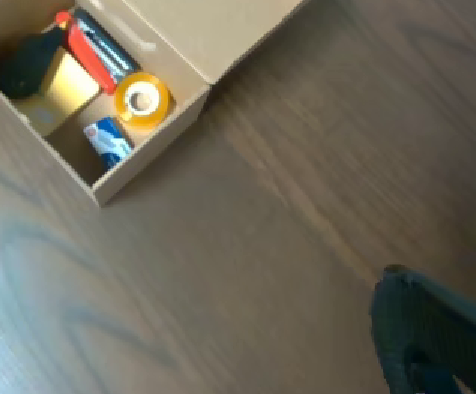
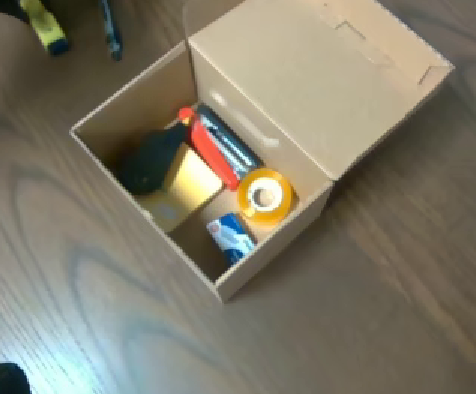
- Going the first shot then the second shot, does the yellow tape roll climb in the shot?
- No.
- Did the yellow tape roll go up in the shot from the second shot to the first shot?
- Yes.
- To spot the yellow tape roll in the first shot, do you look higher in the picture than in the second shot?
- Yes.
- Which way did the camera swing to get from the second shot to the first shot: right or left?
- Right.
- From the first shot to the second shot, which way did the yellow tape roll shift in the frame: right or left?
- Right.
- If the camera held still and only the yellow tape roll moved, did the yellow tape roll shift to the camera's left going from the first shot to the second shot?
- No.
